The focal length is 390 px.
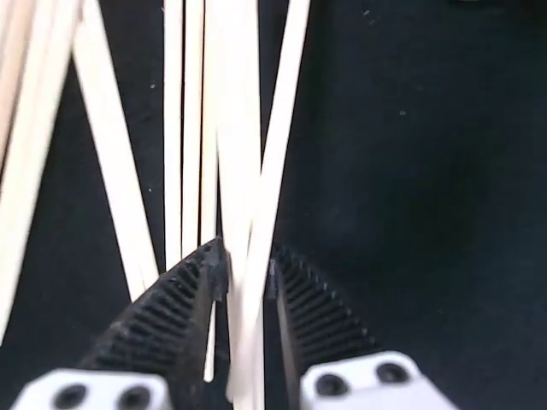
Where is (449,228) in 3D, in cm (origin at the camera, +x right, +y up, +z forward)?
(7.3, -1.2, 15.8)

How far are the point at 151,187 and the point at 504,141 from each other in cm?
13.5

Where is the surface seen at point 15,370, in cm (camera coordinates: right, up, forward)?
(-10.2, -6.9, 15.7)

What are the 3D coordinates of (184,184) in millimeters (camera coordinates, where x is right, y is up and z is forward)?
(-31, 5, 144)

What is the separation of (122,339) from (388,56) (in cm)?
12.1

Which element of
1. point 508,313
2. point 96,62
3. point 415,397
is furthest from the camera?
point 508,313

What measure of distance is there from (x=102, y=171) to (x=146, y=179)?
0.61 inches

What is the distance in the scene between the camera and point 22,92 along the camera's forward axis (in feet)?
0.422

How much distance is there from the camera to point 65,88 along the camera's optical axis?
0.131 meters

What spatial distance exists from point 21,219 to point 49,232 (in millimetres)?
10

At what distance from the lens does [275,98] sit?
13.4 cm

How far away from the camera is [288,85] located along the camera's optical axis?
135 mm

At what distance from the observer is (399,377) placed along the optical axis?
0.254 feet

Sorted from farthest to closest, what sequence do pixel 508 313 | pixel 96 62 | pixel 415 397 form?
pixel 508 313, pixel 96 62, pixel 415 397

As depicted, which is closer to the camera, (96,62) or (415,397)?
(415,397)

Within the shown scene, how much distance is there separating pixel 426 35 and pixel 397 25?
0.038ft

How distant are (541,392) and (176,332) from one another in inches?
7.54

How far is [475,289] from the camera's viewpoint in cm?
16.7

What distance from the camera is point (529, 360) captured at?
180 mm

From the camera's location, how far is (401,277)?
0.161 m

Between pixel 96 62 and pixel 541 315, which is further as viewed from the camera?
pixel 541 315

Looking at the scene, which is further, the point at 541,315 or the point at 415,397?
the point at 541,315

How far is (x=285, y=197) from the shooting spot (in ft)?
0.483
